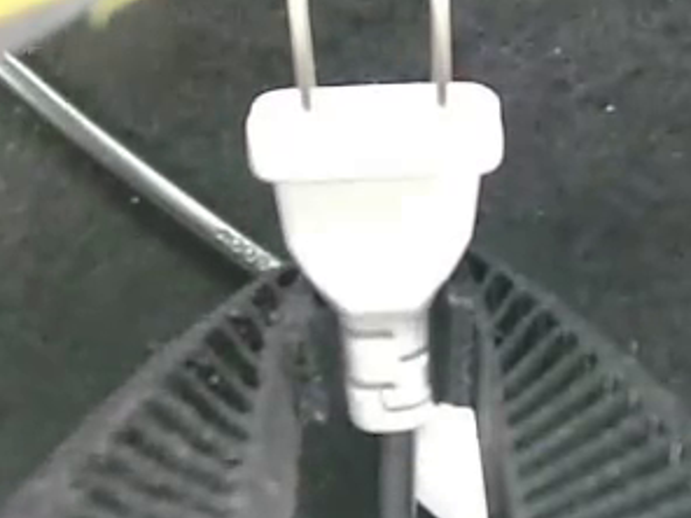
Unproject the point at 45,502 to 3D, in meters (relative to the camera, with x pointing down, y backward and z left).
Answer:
(0.019, -0.092, 0.024)

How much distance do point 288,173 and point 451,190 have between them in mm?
17

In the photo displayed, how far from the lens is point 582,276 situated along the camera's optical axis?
161mm

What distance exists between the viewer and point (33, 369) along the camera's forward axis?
0.532ft

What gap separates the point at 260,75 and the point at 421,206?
2.39 inches

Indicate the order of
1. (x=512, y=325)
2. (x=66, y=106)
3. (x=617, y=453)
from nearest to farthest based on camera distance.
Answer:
(x=617, y=453) → (x=512, y=325) → (x=66, y=106)

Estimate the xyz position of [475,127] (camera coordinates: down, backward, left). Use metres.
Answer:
(-0.014, -0.108, -0.013)

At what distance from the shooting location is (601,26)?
163 mm

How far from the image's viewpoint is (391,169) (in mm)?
110

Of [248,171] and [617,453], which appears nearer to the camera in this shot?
[617,453]

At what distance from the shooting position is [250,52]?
6.45 inches

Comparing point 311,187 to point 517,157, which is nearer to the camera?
point 311,187

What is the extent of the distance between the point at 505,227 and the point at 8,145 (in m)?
0.075

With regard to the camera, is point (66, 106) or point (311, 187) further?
point (66, 106)

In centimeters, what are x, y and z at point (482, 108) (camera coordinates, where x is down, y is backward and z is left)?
(-1.6, -11.0, -1.4)

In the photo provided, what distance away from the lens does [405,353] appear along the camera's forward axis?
0.395 feet

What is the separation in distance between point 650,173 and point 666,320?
0.075 ft

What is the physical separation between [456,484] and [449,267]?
39 millimetres

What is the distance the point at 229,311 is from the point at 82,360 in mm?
54

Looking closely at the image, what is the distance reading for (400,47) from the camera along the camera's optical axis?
16.3 cm

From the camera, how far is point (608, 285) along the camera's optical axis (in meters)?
0.161

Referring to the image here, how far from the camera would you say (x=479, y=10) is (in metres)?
0.164

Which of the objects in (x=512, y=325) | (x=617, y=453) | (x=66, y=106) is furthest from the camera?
(x=66, y=106)
